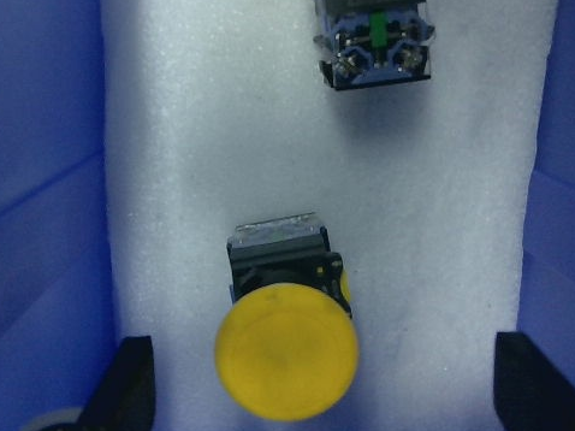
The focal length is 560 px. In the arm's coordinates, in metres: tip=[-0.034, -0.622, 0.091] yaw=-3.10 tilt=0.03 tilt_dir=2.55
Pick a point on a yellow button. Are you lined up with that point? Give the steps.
Yellow button: at (285, 359)
Going straight down, the gripper lands at: (319, 349)
Gap right in the image ~ -0.010 m
Gap up in the image ~ 0.004 m
Image right, in the arm's axes = (cos(yaw), sin(yaw)) = (cos(-3.10), sin(-3.10)) = (-0.999, -0.042)
Image up, in the arm's axes = (-sin(yaw), cos(yaw)) = (0.042, -0.999)
Move = gap right * image right + gap up * image up = -0.010 * (-0.999, -0.042) + 0.004 * (0.042, -0.999) = (0.010, -0.004) m
Target = tip + move = (-0.034, -0.622) + (0.010, -0.004) = (-0.024, -0.626) m
Length of the move = sqrt(0.010**2 + (-0.004)**2) = 0.011 m
Lined up (within 0.02 m)? 0.011 < 0.02, so yes
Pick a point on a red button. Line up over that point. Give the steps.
Red button: at (369, 15)
Going straight down, the gripper lands at: (319, 349)
Gap right in the image ~ 0.020 m
Gap up in the image ~ 0.097 m
Image right, in the arm's axes = (cos(yaw), sin(yaw)) = (cos(-3.10), sin(-3.10)) = (-0.999, -0.042)
Image up, in the arm's axes = (-sin(yaw), cos(yaw)) = (0.042, -0.999)
Move = gap right * image right + gap up * image up = 0.020 * (-0.999, -0.042) + 0.097 * (0.042, -0.999) = (-0.016, -0.098) m
Target = tip + move = (-0.034, -0.622) + (-0.016, -0.098) = (-0.050, -0.720) m
Length of the move = sqrt((-0.016)**2 + (-0.098)**2) = 0.099 m
Lined up before the move (within 0.02 m)? 0.099 >= 0.02, so no
